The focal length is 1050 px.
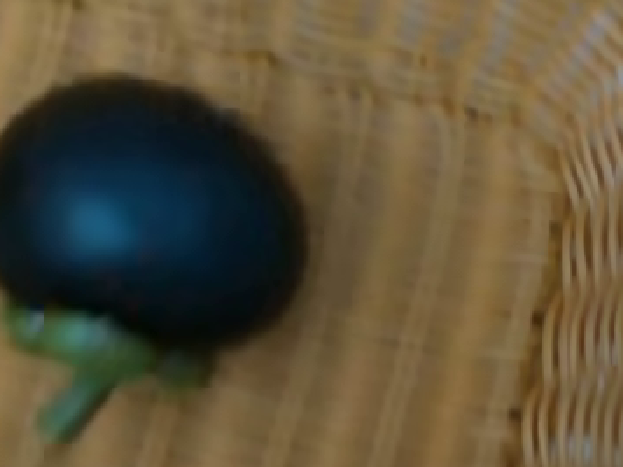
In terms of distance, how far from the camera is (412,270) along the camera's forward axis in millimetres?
283

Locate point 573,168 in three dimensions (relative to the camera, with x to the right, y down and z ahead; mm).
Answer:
(71, -18, 284)

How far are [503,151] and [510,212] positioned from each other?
0.70 inches

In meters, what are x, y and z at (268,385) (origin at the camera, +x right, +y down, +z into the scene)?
(-0.011, 0.040, 0.274)

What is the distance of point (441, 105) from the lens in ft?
0.978

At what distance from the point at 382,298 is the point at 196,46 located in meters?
0.086

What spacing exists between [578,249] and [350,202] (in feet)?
0.204

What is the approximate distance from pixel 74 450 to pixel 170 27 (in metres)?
0.115

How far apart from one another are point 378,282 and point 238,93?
0.065 meters

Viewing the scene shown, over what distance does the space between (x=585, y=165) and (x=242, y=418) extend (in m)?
0.112

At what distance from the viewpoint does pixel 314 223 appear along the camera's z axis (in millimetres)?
286

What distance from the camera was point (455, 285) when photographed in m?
0.283

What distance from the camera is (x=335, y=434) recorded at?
0.272 meters

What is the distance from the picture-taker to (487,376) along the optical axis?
0.910 ft

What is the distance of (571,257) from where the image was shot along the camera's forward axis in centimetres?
27.5

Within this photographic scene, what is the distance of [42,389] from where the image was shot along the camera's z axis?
0.268 m

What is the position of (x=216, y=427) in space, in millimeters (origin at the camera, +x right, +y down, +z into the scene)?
(-24, 50, 270)

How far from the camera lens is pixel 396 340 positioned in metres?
0.278
